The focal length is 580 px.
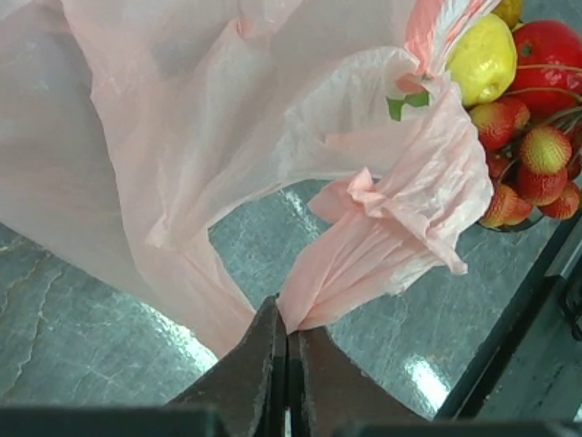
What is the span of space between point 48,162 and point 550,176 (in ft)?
1.20

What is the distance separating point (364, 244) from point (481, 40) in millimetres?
366

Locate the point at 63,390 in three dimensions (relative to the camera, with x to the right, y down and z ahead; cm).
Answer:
(-12.7, 9.7, 31.8)

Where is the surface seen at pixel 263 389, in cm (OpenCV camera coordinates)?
(-0.4, 2.6, 8.6)

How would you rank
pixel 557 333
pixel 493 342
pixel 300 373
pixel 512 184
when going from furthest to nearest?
pixel 557 333, pixel 493 342, pixel 512 184, pixel 300 373

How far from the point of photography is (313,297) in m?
0.12

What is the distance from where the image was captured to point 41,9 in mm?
274

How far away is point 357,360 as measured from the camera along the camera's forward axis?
435 mm

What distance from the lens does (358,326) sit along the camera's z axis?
1.443 feet

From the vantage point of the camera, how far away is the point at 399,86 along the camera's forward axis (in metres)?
0.17

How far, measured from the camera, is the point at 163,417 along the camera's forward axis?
3.3 centimetres

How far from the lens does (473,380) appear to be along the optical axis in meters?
0.51

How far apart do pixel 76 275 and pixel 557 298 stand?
0.48 metres

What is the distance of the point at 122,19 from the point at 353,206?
0.513 feet

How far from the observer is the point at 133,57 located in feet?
0.78

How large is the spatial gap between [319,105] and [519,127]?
1.106 ft

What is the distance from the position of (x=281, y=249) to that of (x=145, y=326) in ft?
0.37

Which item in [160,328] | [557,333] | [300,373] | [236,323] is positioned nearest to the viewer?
[300,373]

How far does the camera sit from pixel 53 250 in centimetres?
32.0

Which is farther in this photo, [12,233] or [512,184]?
[512,184]

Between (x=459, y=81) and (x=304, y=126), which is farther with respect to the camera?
(x=459, y=81)

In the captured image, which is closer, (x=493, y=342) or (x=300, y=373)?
(x=300, y=373)

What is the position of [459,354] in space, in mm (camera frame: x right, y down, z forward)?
(149, 120, 499)
